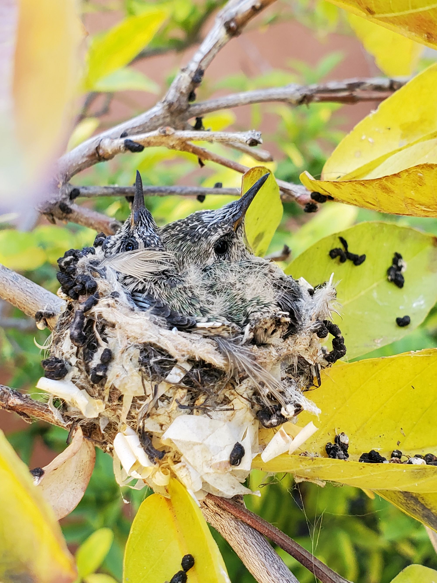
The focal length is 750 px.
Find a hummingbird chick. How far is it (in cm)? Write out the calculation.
Pixel: (235, 269)
Endpoints: (192, 214), (286, 335)
Size in the image = sqrt((286 - 192)**2 + (335 - 214)**2) = 153 px
Actual size ~ 2.6 cm
Distance from the camera = focal length * actual size / size in the image = 750 * 2.6 / 153 = 12.7 cm
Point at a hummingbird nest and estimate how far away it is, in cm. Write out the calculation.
Pixel: (184, 349)
Endpoints: (56, 326), (319, 377)
Size in the image = sqrt((319 - 56)**2 + (377 - 326)**2) = 268 px
Actual size ~ 3.8 cm
Distance from the camera = focal length * actual size / size in the image = 750 * 3.8 / 268 = 10.6 cm
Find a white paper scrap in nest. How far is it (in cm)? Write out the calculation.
Pixel: (211, 453)
Endpoints: (173, 421), (250, 491)
Size in the image = sqrt((250 - 173)**2 + (491 - 421)**2) = 104 px
Actual size ~ 1.4 cm
Distance from the camera = focal length * actual size / size in the image = 750 * 1.4 / 104 = 10.1 cm
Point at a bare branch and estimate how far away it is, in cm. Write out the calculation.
Pixel: (305, 94)
Endpoints: (189, 107), (404, 84)
Size in the image = sqrt((404 - 189)**2 + (107 - 84)**2) = 216 px
Actual size ~ 4.1 cm
Distance from the camera = focal length * actual size / size in the image = 750 * 4.1 / 216 = 14.2 cm
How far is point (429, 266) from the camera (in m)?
0.126
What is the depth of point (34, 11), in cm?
6.8
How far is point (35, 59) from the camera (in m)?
0.068
